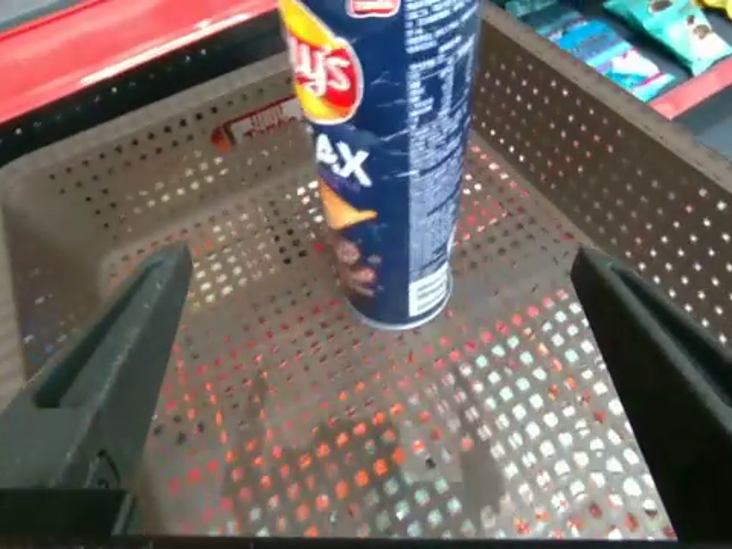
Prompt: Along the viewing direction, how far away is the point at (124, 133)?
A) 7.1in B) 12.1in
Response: B

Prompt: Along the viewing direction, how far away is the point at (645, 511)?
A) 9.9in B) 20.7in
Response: A

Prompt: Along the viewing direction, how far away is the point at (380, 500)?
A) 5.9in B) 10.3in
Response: B

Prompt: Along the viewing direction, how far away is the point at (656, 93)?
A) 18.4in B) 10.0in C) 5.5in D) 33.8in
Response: D

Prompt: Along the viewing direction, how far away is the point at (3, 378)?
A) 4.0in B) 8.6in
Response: B

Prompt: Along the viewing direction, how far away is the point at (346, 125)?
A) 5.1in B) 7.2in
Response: B

